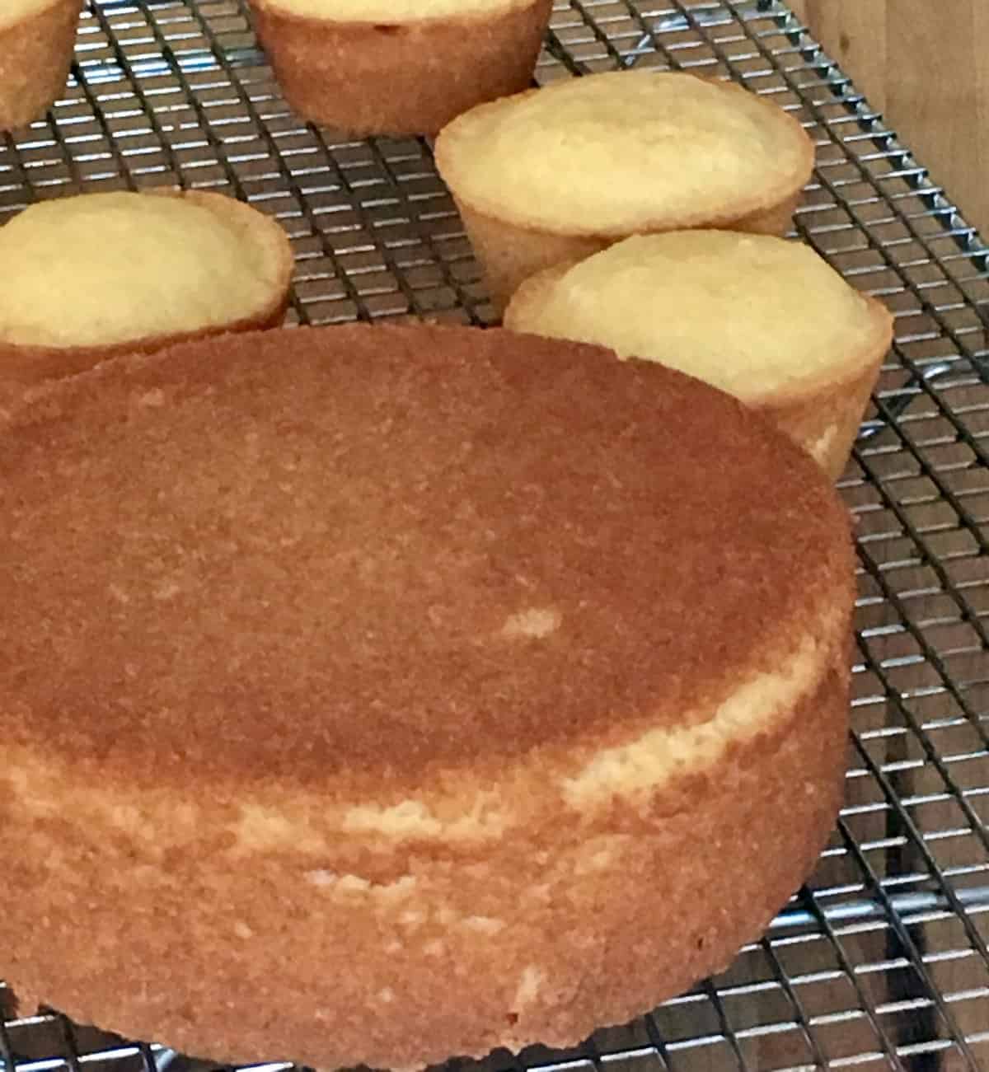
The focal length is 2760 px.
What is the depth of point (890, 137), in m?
0.609
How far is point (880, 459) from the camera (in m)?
0.551
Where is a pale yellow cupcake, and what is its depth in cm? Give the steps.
Location: (728, 324)
Edges: (534, 276), (878, 369)
Size in pixels = sqrt((878 - 534)**2 + (369 - 276)**2) = 356 px
Physical size ~ 6.6 cm
Distance from the camera = focal length * physical size / size in pixels = 2760 * 6.6 / 356 = 51.2 cm
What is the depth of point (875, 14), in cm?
63.5
